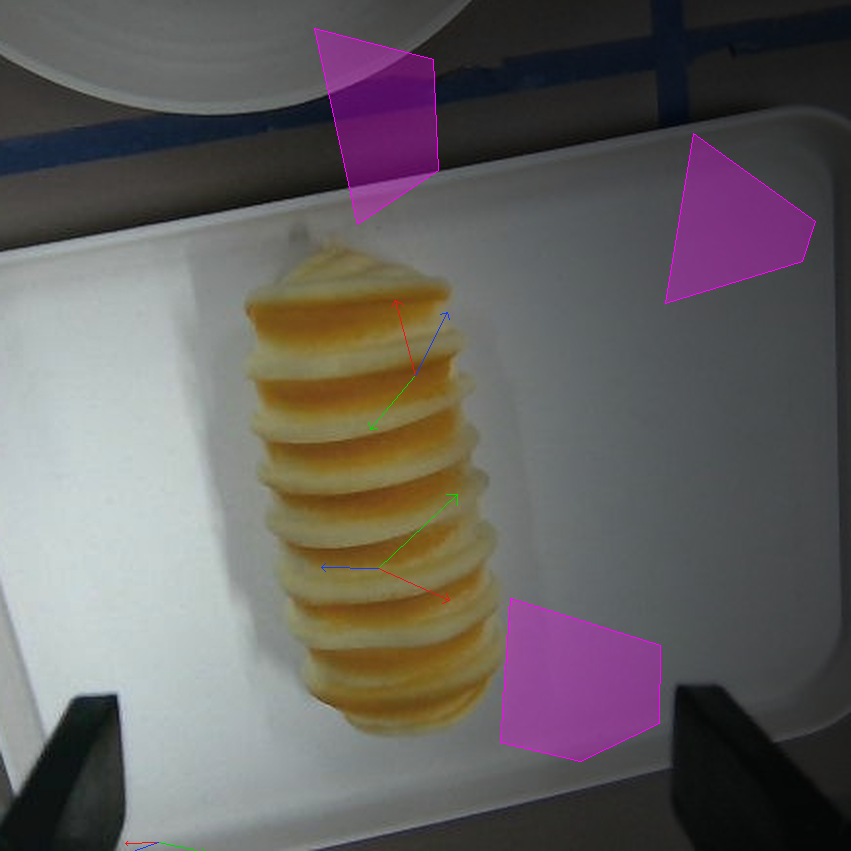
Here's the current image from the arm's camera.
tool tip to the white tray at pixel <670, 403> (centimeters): 18
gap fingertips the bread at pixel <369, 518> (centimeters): 10
